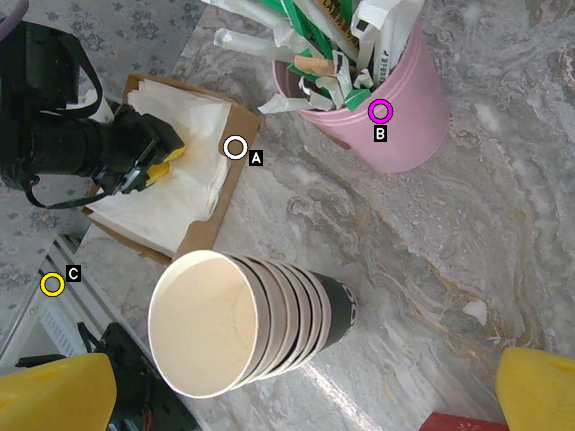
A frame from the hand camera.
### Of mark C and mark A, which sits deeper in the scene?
mark C

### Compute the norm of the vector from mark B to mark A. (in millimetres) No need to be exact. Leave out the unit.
236

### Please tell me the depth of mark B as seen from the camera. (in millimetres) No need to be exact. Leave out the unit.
270

